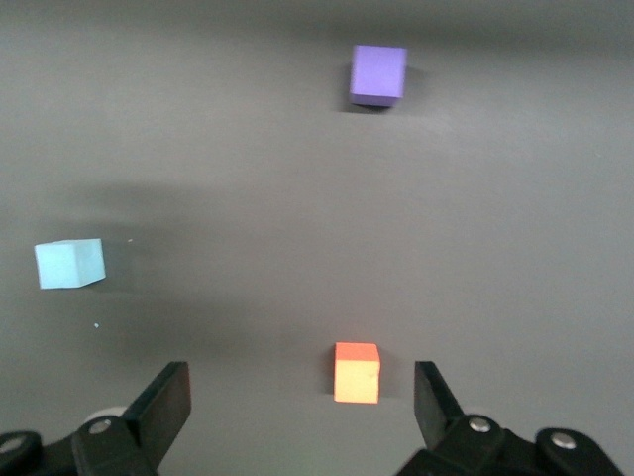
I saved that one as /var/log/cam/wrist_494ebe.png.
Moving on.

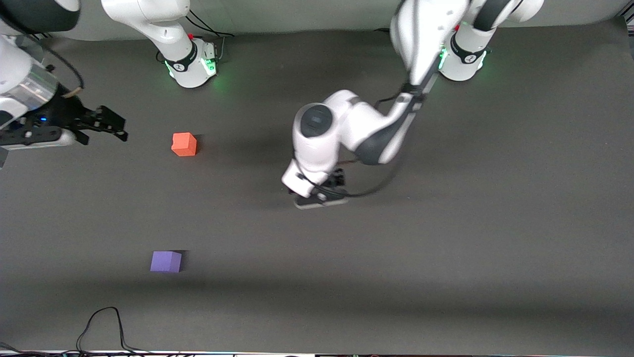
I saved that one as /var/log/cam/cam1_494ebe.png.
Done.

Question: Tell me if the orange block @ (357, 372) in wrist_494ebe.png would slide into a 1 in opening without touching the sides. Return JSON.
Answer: {"answer": false}

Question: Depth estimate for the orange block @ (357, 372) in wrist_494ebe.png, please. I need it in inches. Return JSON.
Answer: {"answer_in": 21.0}

